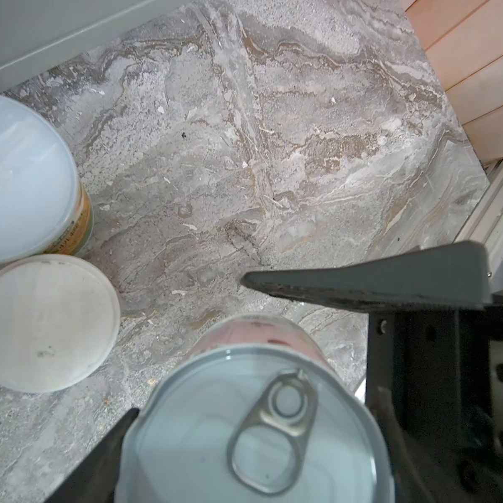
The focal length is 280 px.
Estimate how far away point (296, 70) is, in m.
0.31
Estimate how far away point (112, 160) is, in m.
0.23
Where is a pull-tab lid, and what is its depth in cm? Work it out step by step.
Position in the image: (197, 435)
Endpoints: (134, 423), (375, 423)
Size in pixels = 375 - 134 = 241 px
True size: about 6.5 cm
Distance = focal length * true size / size in pixels = 280 * 6.5 / 241 = 7.6 cm
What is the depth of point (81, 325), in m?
0.15
